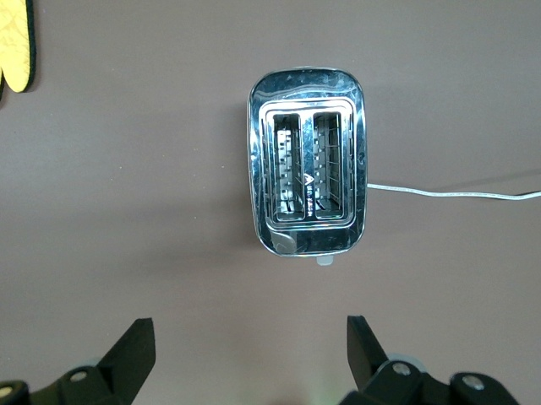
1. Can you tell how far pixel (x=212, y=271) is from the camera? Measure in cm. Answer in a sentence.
The distance between the lens and pixel (x=212, y=271) is 63.9 cm.
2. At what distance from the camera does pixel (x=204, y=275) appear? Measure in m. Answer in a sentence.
Pixel (x=204, y=275) lies at roughly 0.640 m from the camera.
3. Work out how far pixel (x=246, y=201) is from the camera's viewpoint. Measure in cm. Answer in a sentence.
Relative to the camera, pixel (x=246, y=201) sits at a depth of 61.7 cm.
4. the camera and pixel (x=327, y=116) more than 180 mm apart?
Yes
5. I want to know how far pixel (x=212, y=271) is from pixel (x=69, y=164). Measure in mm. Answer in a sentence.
The distance from pixel (x=212, y=271) to pixel (x=69, y=164) is 331 mm.
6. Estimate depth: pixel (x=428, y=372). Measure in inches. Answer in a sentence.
Relative to the camera, pixel (x=428, y=372) sits at a depth of 26.7 in.
